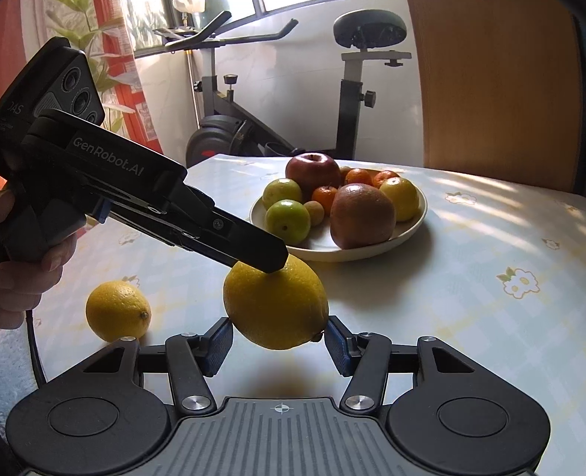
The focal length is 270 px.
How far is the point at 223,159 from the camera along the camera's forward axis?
0.678m

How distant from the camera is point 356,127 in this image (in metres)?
0.819

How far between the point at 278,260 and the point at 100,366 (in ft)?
0.272

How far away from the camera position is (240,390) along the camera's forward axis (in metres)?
0.160

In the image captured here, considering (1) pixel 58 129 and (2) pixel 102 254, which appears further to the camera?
(2) pixel 102 254

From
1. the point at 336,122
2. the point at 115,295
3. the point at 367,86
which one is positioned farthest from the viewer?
the point at 336,122

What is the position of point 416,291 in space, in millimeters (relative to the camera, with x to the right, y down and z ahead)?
(101, 42, 208)

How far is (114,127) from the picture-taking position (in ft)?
2.391

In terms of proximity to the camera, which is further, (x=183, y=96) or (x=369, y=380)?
(x=183, y=96)

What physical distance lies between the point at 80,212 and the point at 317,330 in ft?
0.414

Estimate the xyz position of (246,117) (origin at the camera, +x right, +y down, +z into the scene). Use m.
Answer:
(-0.170, -0.460, 0.979)

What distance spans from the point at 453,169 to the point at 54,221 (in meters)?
0.545

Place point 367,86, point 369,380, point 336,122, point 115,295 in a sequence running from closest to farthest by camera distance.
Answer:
point 369,380 < point 115,295 < point 367,86 < point 336,122

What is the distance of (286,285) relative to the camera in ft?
0.397

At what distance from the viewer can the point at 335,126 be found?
1126 millimetres

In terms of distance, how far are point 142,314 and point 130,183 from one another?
0.489 ft

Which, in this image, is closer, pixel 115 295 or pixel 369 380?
pixel 369 380

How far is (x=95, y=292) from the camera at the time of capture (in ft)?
0.617

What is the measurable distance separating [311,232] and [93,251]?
366mm

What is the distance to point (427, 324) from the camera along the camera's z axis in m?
0.179

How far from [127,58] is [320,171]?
0.893 metres

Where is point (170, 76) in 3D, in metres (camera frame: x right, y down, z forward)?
(-0.618, -0.853, 1.163)

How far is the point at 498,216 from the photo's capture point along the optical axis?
27.3 centimetres
